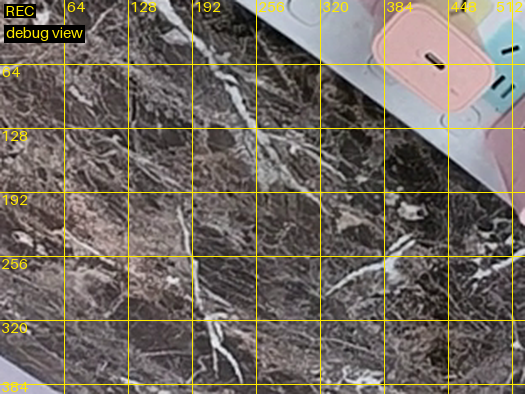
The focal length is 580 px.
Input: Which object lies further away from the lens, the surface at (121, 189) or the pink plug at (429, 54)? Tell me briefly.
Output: The surface at (121, 189).
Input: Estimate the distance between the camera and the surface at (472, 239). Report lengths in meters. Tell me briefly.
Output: The camera is 0.317m from the surface at (472, 239).
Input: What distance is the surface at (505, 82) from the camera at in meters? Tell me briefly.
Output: Close to 0.227m.
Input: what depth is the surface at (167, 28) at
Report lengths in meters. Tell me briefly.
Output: Close to 0.270m.
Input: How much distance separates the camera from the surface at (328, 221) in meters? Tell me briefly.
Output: The camera is 0.325m from the surface at (328, 221).
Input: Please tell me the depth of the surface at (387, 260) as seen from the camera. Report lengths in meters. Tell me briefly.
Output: Roughly 0.335m from the viewpoint.
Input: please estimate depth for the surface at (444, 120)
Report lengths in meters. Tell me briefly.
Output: The surface at (444, 120) sits about 0.242m away.
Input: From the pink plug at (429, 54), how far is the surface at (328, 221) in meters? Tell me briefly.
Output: Roughly 0.154m.
